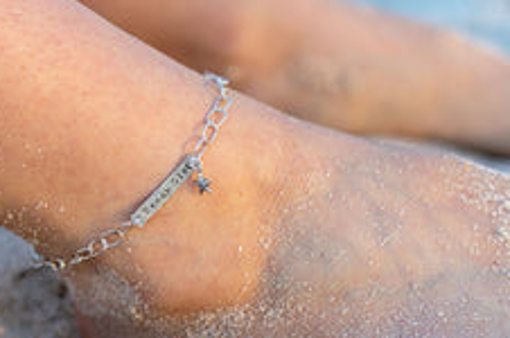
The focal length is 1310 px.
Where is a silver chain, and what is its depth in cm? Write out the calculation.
Location: (163, 188)
Endpoints: (59, 271), (233, 98)
Apparent size = √((233 - 59)² + (271 - 98)²) = 245 px
Physical size ≈ 7.8 cm
Distance = focal length × physical size / apparent size = 1310 × 7.8 / 245 = 41.7 cm
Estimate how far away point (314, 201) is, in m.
0.436
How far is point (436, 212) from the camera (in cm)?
44.8
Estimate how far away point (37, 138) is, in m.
0.392
